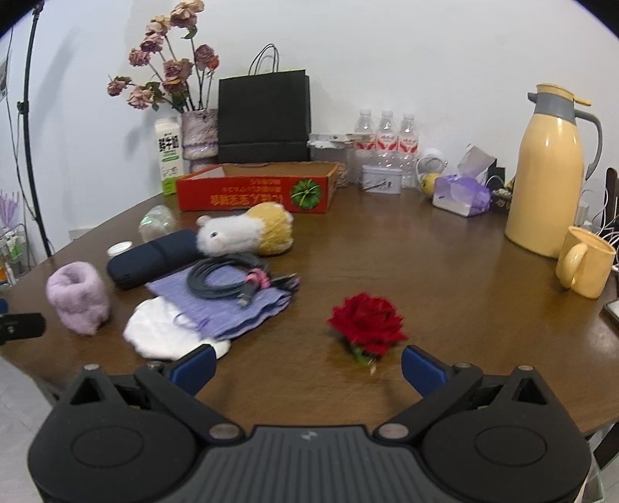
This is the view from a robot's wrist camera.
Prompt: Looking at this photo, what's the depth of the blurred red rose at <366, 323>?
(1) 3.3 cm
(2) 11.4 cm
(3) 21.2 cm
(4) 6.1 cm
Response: 3

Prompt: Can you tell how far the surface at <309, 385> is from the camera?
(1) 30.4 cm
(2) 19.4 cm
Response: 2

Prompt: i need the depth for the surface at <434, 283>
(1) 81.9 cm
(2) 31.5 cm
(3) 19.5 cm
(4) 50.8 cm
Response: 2

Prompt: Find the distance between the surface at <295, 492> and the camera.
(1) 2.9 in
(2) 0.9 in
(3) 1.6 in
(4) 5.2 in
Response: 3

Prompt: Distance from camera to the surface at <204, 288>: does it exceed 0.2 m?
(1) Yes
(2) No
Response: 1

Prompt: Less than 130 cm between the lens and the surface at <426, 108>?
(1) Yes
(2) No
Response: 1

